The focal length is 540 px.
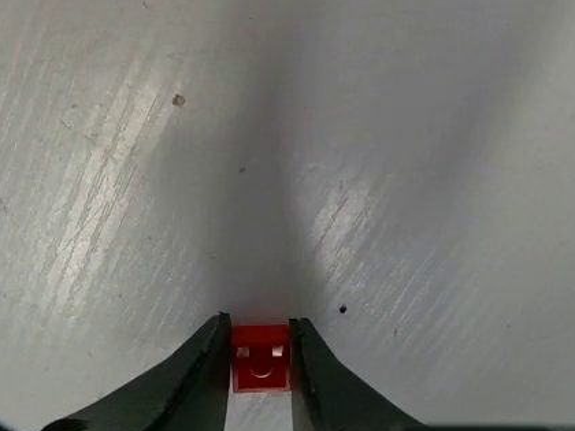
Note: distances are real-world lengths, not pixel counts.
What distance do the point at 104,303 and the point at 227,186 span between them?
4.7 cm

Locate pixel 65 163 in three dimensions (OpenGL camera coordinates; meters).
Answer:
(-0.056, 0.013, -0.135)

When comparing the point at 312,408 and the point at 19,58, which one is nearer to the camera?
the point at 312,408

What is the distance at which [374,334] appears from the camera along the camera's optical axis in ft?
0.506

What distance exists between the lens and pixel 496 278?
0.501 ft

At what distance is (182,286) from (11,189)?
50mm

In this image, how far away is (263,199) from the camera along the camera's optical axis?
14.1 cm

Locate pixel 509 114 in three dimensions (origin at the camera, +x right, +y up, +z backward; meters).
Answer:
(0.057, 0.026, -0.141)

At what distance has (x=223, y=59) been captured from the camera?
0.132m

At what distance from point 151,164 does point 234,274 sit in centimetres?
3.6

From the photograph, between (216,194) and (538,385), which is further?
(538,385)

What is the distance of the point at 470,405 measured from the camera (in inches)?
6.45

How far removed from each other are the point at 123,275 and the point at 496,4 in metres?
0.116

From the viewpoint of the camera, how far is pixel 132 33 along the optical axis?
128 mm

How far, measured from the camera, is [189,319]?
14.9 cm

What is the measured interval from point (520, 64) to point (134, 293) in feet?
0.382

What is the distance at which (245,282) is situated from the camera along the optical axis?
14.7 cm

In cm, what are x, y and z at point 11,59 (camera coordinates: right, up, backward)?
(-6.5, 3.6, -12.8)

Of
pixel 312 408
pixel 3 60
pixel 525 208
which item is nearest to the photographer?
pixel 312 408

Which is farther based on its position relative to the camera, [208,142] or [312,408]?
[208,142]

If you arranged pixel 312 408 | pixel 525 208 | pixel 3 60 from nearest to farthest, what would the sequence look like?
pixel 312 408 → pixel 3 60 → pixel 525 208

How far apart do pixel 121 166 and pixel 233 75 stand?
36 millimetres

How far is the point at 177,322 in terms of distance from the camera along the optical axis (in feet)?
0.487
